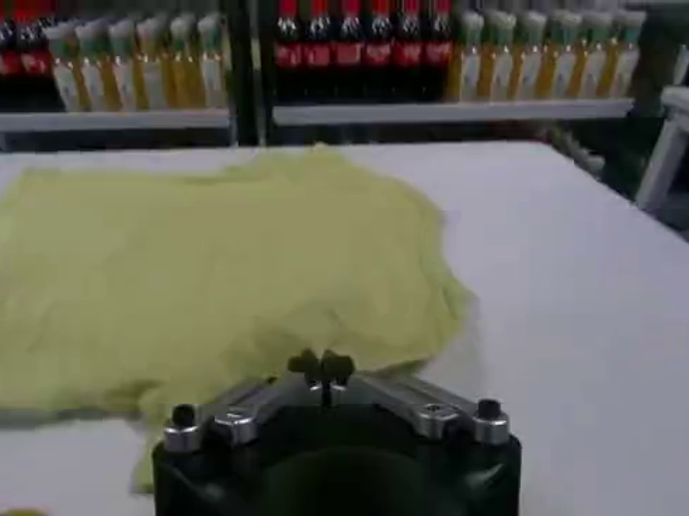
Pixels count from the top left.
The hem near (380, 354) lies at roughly 32.8 centimeters from the camera.
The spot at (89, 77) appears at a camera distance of 109.8 centimeters.
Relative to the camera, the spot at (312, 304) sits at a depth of 37.2 centimeters.
